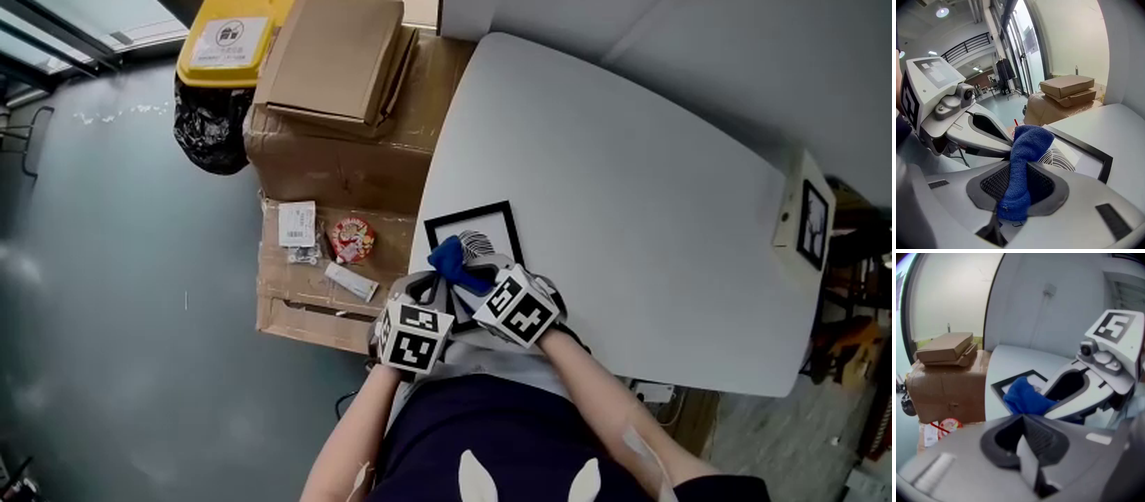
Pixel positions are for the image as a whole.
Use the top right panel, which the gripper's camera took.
Estimate the camera's range to the blue cloth seen at [1026, 146].
(a) 0.07 m
(b) 0.11 m
Answer:
b
Camera distance of the spot at pixel [1038, 82]?
(a) 1.46 m
(b) 3.84 m
(c) 2.36 m
Answer:
a
From the camera, how far is the spot at pixel [950, 125]?
(a) 0.20 m
(b) 0.35 m
(c) 0.07 m
(d) 0.12 m
Answer:
c
Give the depth of the spot at pixel [1010, 112] relative to the camera.
(a) 3.73 m
(b) 2.03 m
Answer:
b
Can you tell how far the spot at pixel [1015, 79] is from the camera?
(a) 12.73 m
(b) 2.98 m
(c) 6.16 m
(d) 1.44 m
Answer:
b
